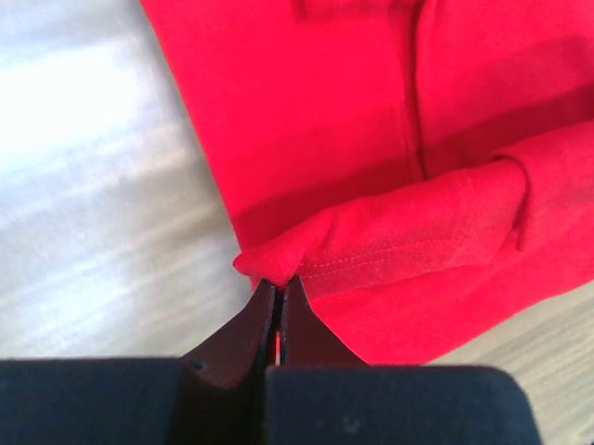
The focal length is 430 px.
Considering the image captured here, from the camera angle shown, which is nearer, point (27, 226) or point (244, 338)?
point (244, 338)

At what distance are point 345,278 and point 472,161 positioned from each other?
107mm

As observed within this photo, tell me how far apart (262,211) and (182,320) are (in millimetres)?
69

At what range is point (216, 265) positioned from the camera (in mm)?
207

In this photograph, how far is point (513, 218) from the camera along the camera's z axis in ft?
0.555

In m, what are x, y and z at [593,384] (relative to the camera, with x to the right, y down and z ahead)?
(0.227, 0.124, 0.319)

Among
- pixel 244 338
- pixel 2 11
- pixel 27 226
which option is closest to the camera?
pixel 244 338

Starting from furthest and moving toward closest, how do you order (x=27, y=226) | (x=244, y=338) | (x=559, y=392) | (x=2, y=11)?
(x=559, y=392), (x=27, y=226), (x=2, y=11), (x=244, y=338)

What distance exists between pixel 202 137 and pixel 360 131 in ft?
0.237

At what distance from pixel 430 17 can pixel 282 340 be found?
0.165m

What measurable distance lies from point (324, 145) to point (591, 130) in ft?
0.366

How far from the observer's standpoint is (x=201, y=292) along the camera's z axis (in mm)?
209

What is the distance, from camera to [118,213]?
18.7cm

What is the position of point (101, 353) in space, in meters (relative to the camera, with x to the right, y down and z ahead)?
(-0.095, 0.064, 0.204)

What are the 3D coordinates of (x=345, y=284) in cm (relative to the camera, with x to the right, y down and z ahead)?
(1.8, 2.3, 15.8)

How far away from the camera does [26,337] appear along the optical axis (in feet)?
0.631

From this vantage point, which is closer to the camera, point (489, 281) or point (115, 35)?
point (115, 35)

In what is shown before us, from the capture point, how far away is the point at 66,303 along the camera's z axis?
0.632 feet

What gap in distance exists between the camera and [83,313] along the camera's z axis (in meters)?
0.196

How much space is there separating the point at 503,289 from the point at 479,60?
12.4 centimetres

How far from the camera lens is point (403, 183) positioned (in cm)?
21.3

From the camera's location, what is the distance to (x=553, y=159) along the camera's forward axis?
6.55 inches

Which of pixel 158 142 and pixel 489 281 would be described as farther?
pixel 489 281
